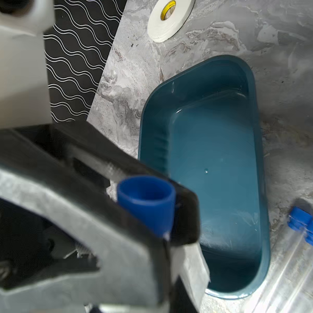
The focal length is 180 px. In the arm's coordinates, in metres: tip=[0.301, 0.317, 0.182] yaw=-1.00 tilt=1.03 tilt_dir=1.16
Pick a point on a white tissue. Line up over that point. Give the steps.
White tissue: at (191, 264)
Spot straight below the gripper: (242, 234)
Gap right in the image ≈ 0.033 m (as if seen from straight overhead; perspective puts the point's pixel left of the landing spot)
Gap up in the image ≈ 0.001 m
Image right, in the arm's axes = (cos(yaw), sin(yaw)) = (cos(-1.00), sin(-1.00)) = (0.540, -0.841)
Image up, in the arm's axes = (-sin(yaw), cos(yaw)) = (0.841, 0.540)
Move = gap right * image right + gap up * image up = 0.033 * (0.540, -0.841) + 0.001 * (0.841, 0.540) = (0.019, -0.027) m
Goal = tip + move = (0.301, 0.317) + (0.019, -0.027) = (0.320, 0.290) m
Distance to move = sqrt(0.019^2 + (-0.027)^2) = 0.033 m
Lined up before the move (within 0.02 m)? 0.033 >= 0.02, so no
